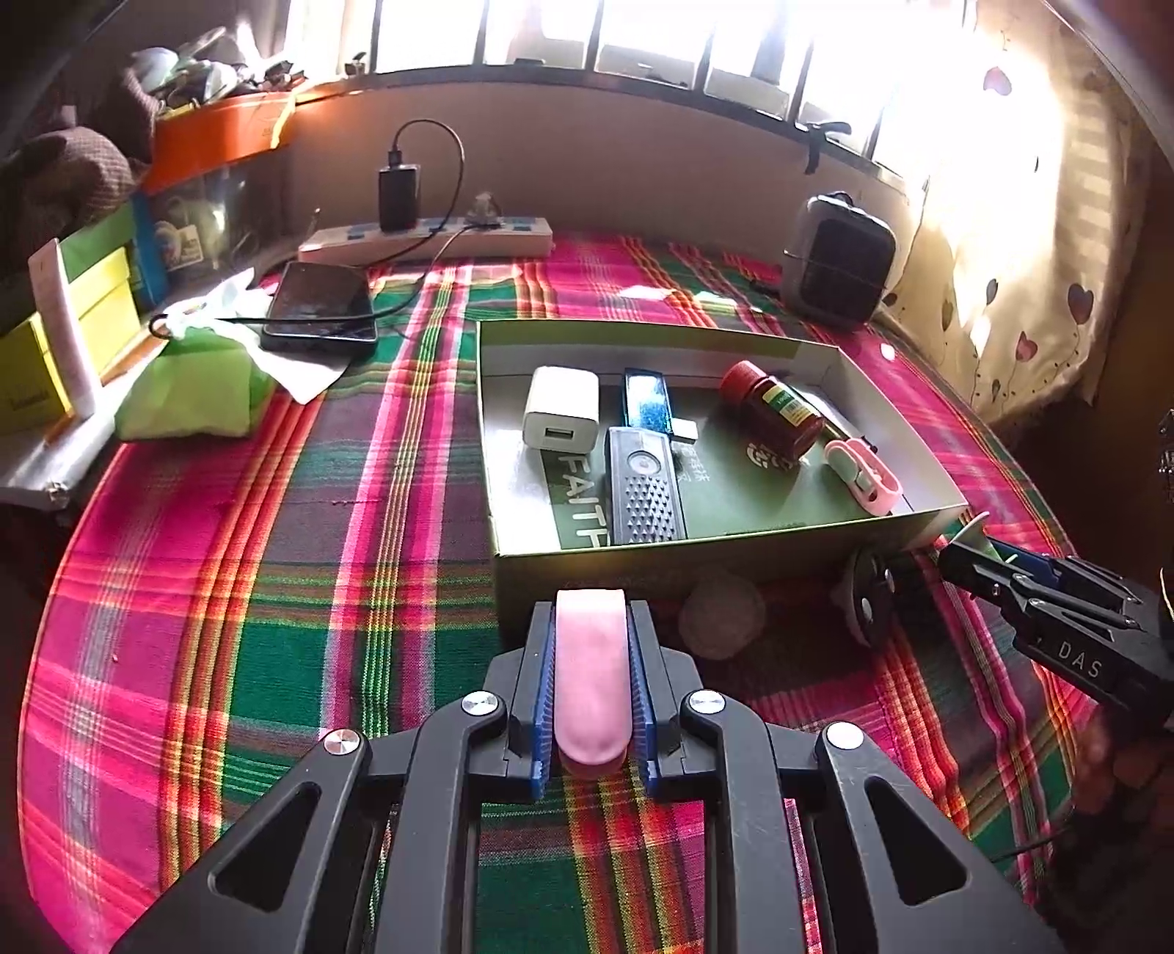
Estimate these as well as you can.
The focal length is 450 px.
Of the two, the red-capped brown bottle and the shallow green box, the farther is the red-capped brown bottle.
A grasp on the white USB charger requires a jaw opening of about 3 centimetres.
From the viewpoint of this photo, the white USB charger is 19 centimetres away.
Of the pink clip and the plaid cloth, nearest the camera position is the plaid cloth.
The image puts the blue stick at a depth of 21 centimetres.
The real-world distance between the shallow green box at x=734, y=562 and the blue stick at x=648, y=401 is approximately 10 centimetres.
